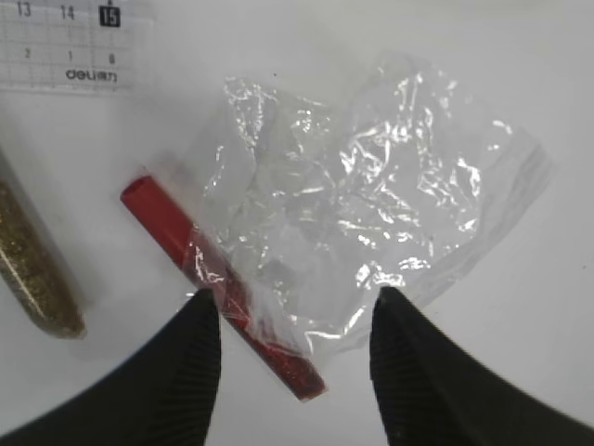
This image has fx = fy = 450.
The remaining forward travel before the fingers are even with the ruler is 26 mm.
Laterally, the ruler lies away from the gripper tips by 59 mm to the left.
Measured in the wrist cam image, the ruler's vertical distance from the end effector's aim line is 62 mm up.
